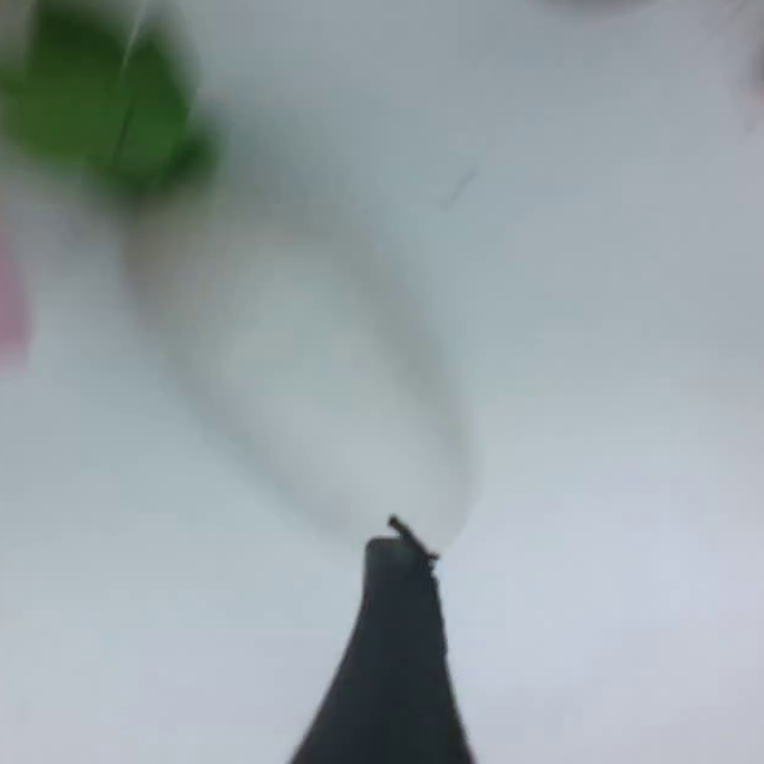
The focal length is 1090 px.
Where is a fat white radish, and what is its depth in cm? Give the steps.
Position in the image: (298, 357)
Endpoints: (234, 438), (382, 296)
Size in the image = √((382 - 234)² + (438 - 296)²) = 205 px
True size ≈ 6.0 cm
Distance from the camera = focal length · true size / size in the image = 1090 · 6.0 / 205 = 31.9 cm
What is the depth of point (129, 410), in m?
0.305
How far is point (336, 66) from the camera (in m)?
0.310
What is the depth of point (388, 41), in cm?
31.4
